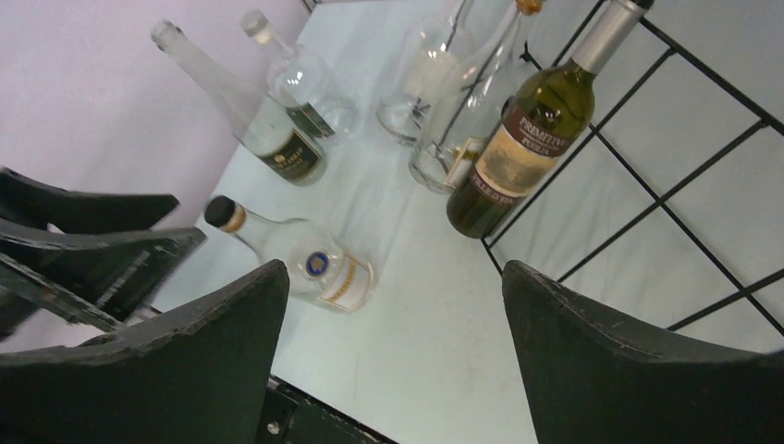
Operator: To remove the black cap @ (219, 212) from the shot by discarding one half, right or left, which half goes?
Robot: left
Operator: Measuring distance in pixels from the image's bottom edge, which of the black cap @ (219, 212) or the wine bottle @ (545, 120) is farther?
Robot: the wine bottle
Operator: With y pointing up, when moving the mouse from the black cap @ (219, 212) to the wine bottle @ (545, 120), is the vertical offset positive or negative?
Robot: positive
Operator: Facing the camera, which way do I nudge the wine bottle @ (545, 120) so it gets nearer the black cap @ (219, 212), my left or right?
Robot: right
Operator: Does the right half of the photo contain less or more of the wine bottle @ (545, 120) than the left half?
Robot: more
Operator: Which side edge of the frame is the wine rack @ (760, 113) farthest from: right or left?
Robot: left
